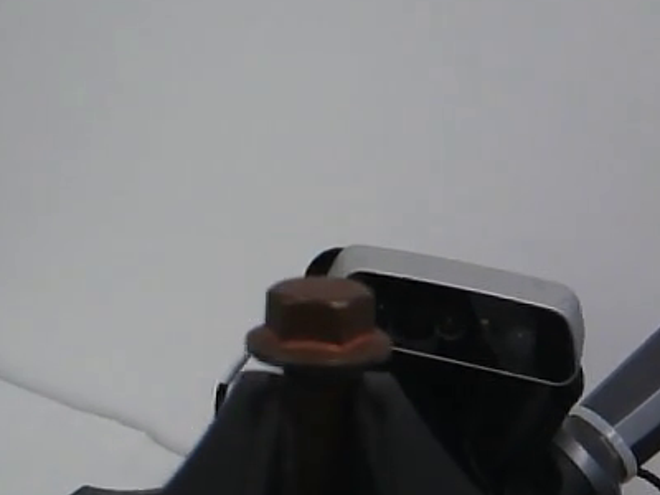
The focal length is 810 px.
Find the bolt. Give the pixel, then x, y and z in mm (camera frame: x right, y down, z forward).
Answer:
[320,335], at (-1, 11, 103)

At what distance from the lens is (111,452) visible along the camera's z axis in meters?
0.758

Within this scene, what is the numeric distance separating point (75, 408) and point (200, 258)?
8.23 inches

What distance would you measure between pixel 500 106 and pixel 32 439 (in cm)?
50.2

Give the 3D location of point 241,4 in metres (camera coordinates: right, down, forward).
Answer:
(-0.068, -0.188, 0.619)

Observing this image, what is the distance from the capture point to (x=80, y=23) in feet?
2.148

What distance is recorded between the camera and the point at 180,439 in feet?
2.471

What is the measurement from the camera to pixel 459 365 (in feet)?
0.777

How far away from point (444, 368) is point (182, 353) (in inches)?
20.45

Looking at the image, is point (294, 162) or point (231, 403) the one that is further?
point (294, 162)

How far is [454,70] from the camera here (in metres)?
0.600

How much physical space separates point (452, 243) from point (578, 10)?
19.2 centimetres

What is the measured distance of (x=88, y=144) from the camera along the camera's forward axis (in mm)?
686

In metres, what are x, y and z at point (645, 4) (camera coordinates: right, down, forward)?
(0.215, -0.166, 0.559)

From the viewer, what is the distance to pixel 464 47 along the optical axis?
0.594 metres

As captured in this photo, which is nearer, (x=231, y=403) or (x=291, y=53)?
(x=231, y=403)

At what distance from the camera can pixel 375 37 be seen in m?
0.605

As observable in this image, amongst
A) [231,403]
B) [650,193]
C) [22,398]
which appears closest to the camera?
[231,403]
